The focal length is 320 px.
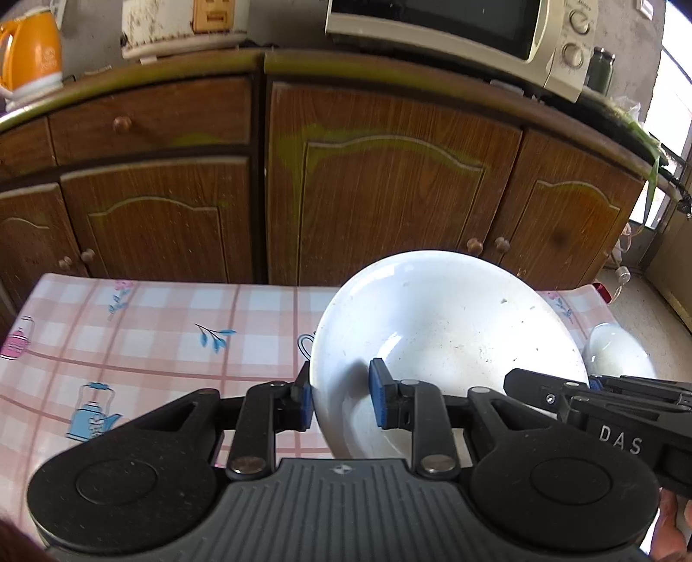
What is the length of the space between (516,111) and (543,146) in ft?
0.27

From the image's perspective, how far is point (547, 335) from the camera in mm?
156

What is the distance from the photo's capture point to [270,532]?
0.04 meters

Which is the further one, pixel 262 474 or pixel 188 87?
pixel 188 87

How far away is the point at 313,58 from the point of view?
0.31 meters

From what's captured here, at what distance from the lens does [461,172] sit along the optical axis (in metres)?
0.43

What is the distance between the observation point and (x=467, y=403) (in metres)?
0.09

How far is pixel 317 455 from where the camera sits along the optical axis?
236 millimetres

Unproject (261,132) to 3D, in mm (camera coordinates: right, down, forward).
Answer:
(-114, -223, 395)

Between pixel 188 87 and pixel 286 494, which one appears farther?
pixel 188 87

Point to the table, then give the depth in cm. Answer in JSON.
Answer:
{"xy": [172, 328], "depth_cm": 30.1}

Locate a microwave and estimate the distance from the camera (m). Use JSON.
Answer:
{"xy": [467, 30], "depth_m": 0.337}

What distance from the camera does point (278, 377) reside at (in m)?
0.28

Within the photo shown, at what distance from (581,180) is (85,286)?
0.79 metres

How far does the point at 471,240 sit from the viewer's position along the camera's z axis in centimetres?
51.4

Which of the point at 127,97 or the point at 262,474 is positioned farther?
the point at 127,97

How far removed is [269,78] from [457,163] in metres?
0.29

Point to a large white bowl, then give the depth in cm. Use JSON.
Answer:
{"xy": [450, 328], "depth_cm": 18.3}

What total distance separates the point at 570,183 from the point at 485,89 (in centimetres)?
23.9

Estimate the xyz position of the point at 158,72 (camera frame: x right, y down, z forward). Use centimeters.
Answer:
(-24.5, -29.5, 29.9)
